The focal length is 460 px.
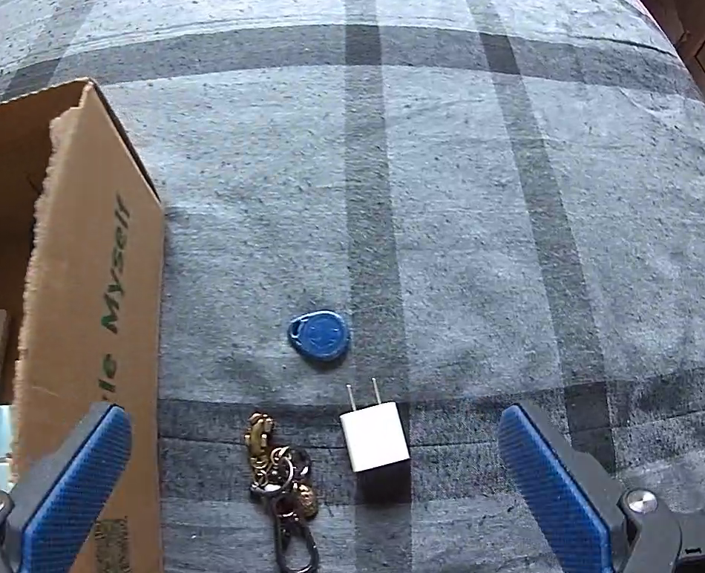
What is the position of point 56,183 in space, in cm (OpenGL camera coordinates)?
(-10.6, 3.7, -13.7)

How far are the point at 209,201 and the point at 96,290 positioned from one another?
0.12 m

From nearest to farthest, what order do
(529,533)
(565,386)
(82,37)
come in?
(529,533) < (565,386) < (82,37)

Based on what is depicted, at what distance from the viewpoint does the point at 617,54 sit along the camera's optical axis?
34.4cm

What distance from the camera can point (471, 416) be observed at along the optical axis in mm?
228

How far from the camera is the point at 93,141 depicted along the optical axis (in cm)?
16.4

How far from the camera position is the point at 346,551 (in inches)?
7.91

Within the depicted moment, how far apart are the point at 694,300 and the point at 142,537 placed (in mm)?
357

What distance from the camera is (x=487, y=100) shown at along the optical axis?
0.31 meters

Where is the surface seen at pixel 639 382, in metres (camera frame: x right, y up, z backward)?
(0.174, -0.059, -0.233)

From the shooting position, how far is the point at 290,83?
0.31 meters

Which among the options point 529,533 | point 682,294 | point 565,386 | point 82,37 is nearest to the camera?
point 529,533

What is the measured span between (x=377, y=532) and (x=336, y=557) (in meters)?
0.02

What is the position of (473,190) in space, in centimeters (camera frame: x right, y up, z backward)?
(7.8, 6.1, -28.2)

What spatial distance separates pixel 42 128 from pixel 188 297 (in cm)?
12.5

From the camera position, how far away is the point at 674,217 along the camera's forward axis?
27.7cm

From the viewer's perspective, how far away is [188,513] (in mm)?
202

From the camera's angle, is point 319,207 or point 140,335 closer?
point 140,335

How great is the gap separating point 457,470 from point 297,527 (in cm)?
8.5

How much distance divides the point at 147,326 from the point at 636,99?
417 millimetres

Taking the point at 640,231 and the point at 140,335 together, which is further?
the point at 640,231

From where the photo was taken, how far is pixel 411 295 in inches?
9.95

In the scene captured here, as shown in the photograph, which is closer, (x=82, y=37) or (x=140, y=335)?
(x=140, y=335)
